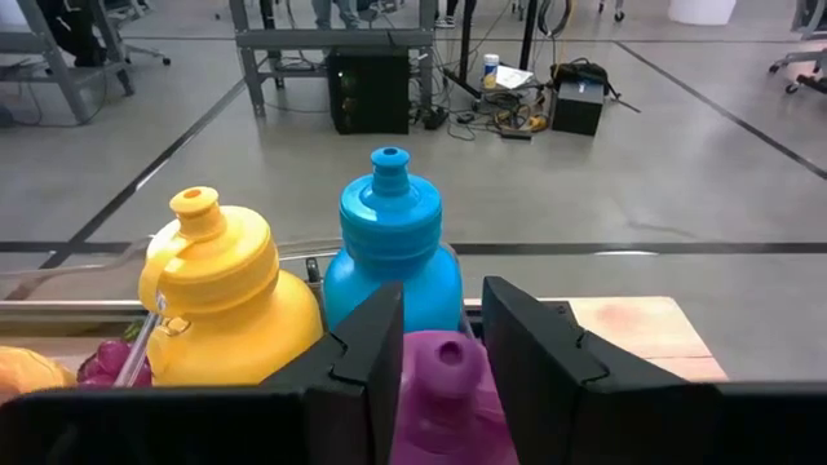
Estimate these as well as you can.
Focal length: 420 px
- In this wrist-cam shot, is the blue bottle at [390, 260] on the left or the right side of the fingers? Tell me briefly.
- Left for the blue bottle at [390, 260].
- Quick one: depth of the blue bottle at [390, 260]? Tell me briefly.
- Roughly 18.6 cm from the viewpoint.
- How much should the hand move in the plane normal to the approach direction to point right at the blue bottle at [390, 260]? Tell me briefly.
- You'd move 2.0 cm to the left and 2.3 cm down.
